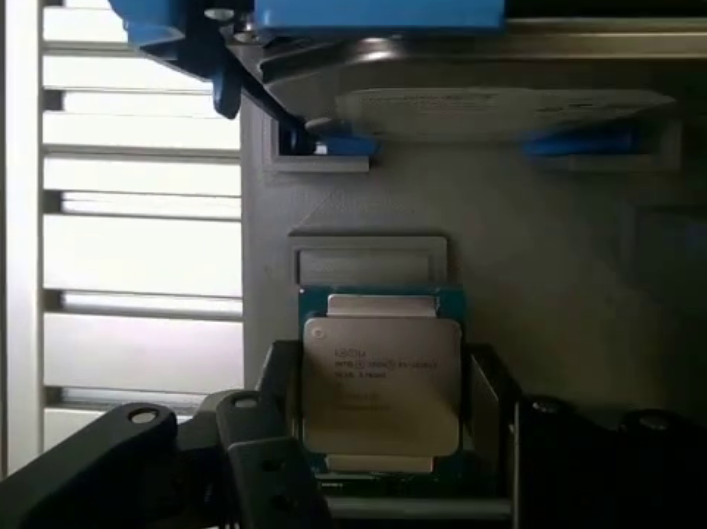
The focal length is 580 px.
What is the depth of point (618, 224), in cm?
20.9
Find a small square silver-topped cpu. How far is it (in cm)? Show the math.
Position in the image: (381, 379)
Edge pixels: (380, 456), (382, 317)
Apparent size = √((382 - 380)² + (456 - 317)²) = 139 px
Physical size ≈ 3.4 cm
Depth = focal length × physical size / apparent size = 580 × 3.4 / 139 = 14.2 cm
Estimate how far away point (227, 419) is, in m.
0.099
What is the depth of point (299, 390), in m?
0.142
